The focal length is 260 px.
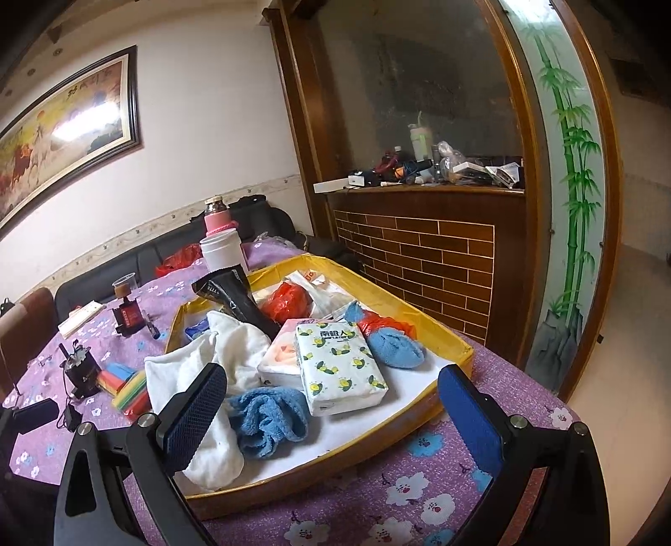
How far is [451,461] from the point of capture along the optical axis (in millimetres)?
123

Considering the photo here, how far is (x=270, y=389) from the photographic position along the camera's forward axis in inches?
6.55

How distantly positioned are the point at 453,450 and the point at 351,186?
50.01 inches

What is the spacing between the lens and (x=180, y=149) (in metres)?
1.406

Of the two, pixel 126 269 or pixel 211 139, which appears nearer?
pixel 126 269

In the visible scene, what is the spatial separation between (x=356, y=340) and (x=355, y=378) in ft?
0.122

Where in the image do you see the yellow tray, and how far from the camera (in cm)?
(453, 336), 16.3 cm

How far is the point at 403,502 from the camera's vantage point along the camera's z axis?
106 mm

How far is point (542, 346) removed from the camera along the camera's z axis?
0.712m

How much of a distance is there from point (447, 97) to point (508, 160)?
1.089 feet

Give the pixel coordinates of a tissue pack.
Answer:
(340, 370)

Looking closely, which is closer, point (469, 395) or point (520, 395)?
point (469, 395)

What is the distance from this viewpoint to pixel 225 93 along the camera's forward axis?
4.626 ft

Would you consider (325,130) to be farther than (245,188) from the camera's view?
No

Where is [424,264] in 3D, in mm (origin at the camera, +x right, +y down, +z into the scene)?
(353, -96, 931)

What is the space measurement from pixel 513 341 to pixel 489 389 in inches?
29.66

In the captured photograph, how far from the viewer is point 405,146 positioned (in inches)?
40.35

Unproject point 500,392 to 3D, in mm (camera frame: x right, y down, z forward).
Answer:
(129, 78, 154)

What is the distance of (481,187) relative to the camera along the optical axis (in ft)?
2.017
